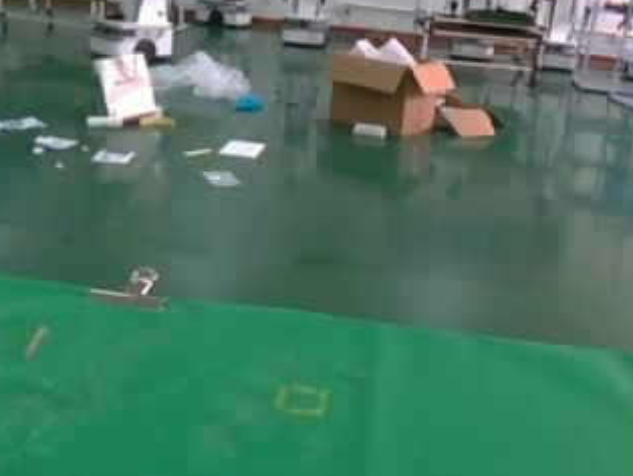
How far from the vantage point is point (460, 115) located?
4.45 m

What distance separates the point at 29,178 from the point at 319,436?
9.652ft

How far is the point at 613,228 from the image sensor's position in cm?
349.9

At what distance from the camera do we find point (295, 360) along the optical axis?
704mm

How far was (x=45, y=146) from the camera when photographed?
3.69 m

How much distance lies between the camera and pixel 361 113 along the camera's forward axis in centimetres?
424.6

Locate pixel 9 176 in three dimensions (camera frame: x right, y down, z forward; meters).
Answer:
(-1.244, -0.254, 3.279)

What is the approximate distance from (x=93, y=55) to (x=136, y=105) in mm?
1762

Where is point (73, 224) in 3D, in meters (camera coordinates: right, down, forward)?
(-0.860, -0.050, 2.872)

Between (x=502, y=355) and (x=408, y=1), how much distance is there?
6.70m

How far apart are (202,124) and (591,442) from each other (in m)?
3.83

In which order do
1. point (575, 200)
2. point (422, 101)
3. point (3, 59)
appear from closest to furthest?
point (575, 200) < point (422, 101) < point (3, 59)

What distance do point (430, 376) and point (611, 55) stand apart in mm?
6594

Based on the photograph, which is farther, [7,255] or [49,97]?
[49,97]

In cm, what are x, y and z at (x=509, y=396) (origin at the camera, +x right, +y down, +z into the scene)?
(16.4, 13.4, 67.1)

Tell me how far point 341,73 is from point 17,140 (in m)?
1.65

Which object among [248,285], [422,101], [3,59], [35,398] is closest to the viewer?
[35,398]

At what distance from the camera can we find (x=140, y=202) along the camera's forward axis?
3.15 meters

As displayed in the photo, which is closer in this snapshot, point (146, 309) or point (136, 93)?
point (146, 309)

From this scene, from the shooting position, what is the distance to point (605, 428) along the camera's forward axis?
0.64 metres

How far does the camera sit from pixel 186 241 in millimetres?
2844

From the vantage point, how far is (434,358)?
721 millimetres

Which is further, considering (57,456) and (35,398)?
(35,398)
